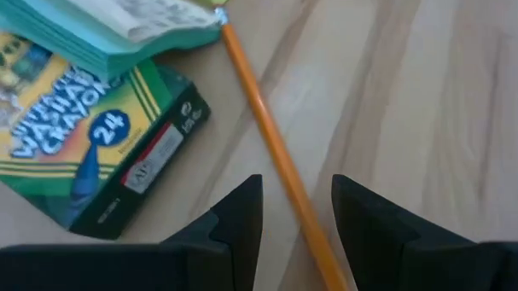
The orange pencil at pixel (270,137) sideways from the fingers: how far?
12 millimeters to the left.
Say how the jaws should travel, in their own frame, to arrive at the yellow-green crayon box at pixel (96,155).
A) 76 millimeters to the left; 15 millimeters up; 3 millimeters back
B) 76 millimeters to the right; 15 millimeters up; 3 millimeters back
A) 76 millimeters to the left; 15 millimeters up; 3 millimeters back
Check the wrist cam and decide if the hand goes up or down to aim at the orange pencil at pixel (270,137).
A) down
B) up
B) up
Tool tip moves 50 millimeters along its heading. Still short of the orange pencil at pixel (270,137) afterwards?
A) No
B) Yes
A) No
